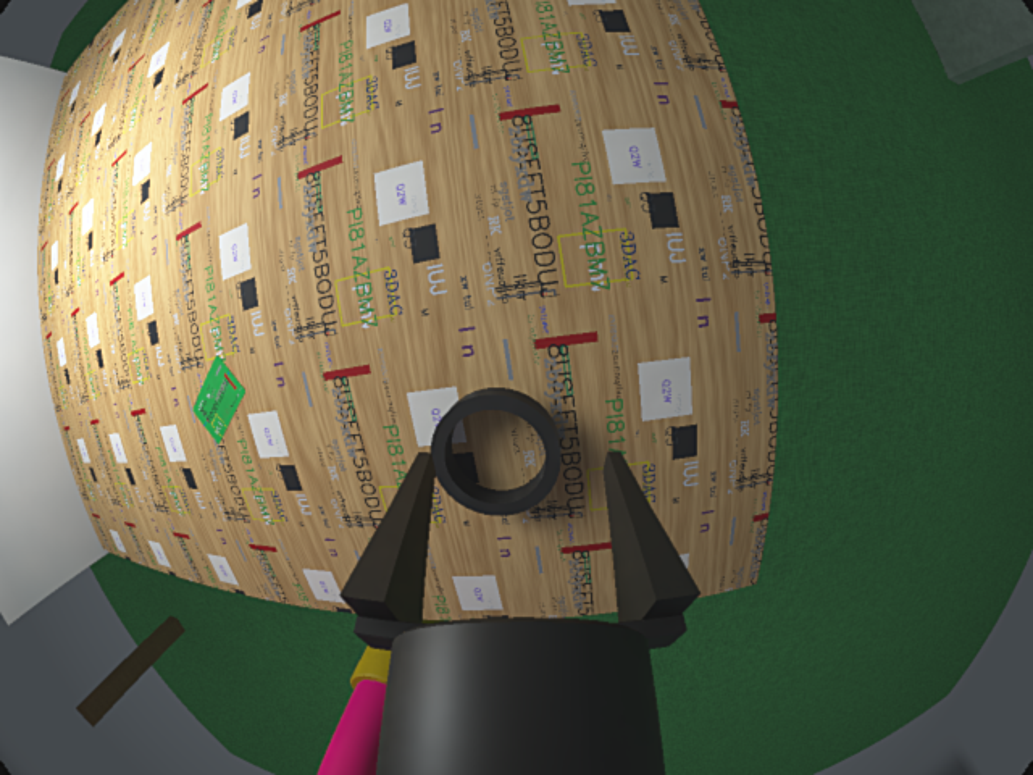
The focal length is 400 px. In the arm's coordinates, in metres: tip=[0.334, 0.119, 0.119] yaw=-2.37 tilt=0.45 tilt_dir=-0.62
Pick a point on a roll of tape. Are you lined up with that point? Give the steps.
Roll of tape: pixel (485, 494)
Spot straight below the gripper: (535, 382)
Gap right in the image ~ -0.040 m
Gap up in the image ~ -0.089 m
Image right, in the arm's axes = (cos(yaw), sin(yaw)) = (cos(-2.37), sin(-2.37)) = (-0.717, -0.697)
Image up, in the arm's axes = (-sin(yaw), cos(yaw)) = (0.697, -0.717)
Move = gap right * image right + gap up * image up = -0.040 * (-0.717, -0.697) + (-0.089) * (0.697, -0.717) = (-0.033, 0.092) m
Goal = tip + move = (0.334, 0.119) + (-0.033, 0.092) = (0.301, 0.211) m
Distance to move = sqrt((-0.033)**2 + 0.092**2) = 0.098 m
Lined up (within 0.02 m)? 0.098 >= 0.02, so no
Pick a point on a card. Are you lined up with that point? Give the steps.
Card: pixel (218, 399)
Spot straight below the gripper: (535, 382)
Gap right in the image ~ -0.325 m
Gap up in the image ~ -0.019 m
Image right, in the arm's axes = (cos(yaw), sin(yaw)) = (cos(-2.37), sin(-2.37)) = (-0.717, -0.697)
Image up, in the arm's axes = (-sin(yaw), cos(yaw)) = (0.697, -0.717)
Move = gap right * image right + gap up * image up = -0.325 * (-0.717, -0.697) + (-0.019) * (0.697, -0.717) = (0.220, 0.240) m
Goal = tip + move = (0.334, 0.119) + (0.220, 0.240) = (0.554, 0.359) m
Distance to move = sqrt(0.220**2 + 0.240**2) = 0.326 m
Lined up (within 0.02 m)? 0.326 >= 0.02, so no
